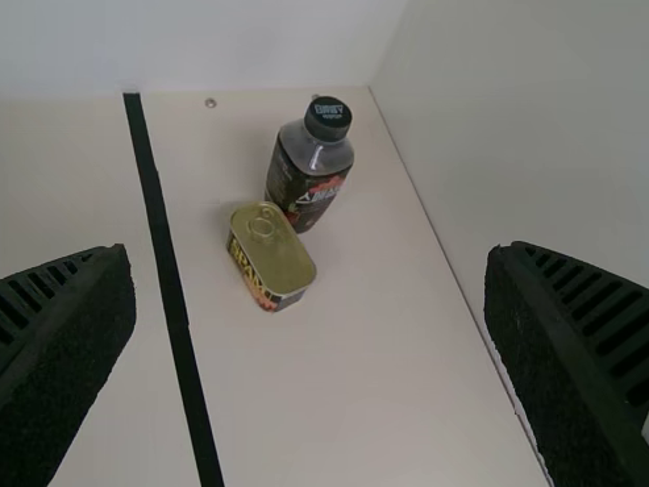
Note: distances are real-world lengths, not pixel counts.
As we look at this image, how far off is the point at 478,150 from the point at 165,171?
33.9cm

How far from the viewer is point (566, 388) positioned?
0.244 ft

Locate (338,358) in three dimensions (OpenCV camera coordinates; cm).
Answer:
(1.5, 11.3, 51.4)

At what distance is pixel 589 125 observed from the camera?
0.414 meters

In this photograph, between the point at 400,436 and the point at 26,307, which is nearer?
the point at 26,307

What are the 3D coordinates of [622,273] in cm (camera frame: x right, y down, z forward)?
(24.1, 2.4, 40.8)

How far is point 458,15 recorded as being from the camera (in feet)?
1.753

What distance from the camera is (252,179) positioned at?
23.38 inches

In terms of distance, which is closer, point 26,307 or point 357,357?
point 26,307

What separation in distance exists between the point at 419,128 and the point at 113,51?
35.7 cm

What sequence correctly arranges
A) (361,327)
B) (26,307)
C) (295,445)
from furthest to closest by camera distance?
(361,327) → (295,445) → (26,307)

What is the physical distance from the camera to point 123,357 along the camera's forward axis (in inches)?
18.22

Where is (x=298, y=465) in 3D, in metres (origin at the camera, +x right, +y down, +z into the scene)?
(-0.022, 0.192, 0.456)

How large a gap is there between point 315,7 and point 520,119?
269 millimetres

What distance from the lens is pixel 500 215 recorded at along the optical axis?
1.732 ft

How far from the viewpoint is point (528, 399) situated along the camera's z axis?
0.090 metres

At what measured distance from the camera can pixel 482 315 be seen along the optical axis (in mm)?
572

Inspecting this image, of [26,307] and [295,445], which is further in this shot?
[295,445]

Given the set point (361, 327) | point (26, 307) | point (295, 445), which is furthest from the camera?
point (361, 327)

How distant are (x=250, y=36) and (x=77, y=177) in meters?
0.245

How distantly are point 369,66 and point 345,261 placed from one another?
29.1 cm

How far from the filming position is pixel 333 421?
0.482 metres

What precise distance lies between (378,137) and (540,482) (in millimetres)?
440
